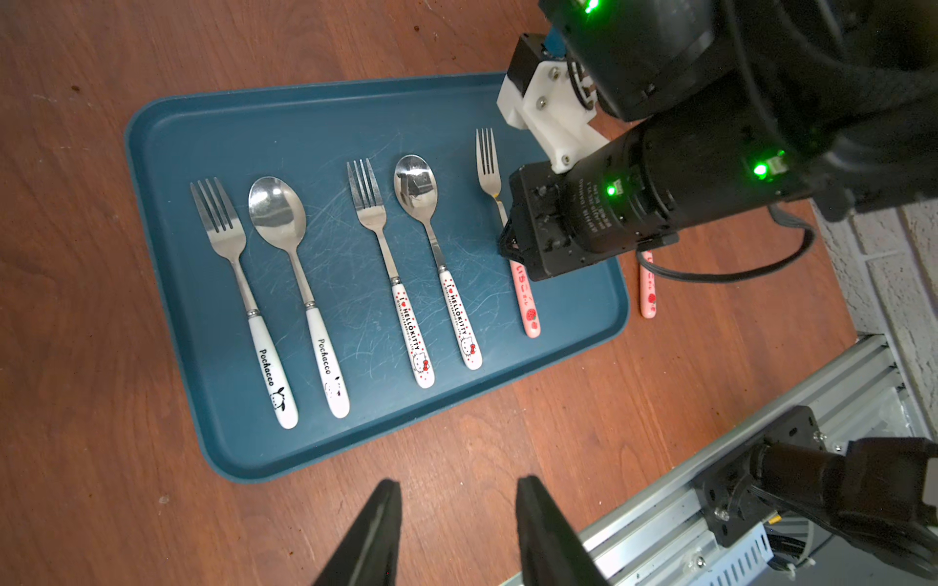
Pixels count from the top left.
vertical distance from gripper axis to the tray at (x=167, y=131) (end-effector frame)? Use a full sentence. On the wrist cam picture, the tray at (x=167, y=131) is away from where the fingers aim, vertically, by 8.1 cm up.
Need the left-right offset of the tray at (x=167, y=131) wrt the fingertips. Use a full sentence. Laterally, the tray at (x=167, y=131) lies away from the gripper tips by 21.9 cm left.
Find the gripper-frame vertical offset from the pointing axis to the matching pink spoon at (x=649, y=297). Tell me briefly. Move the gripper 6.8 cm down.
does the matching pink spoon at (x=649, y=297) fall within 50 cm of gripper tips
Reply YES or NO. YES.
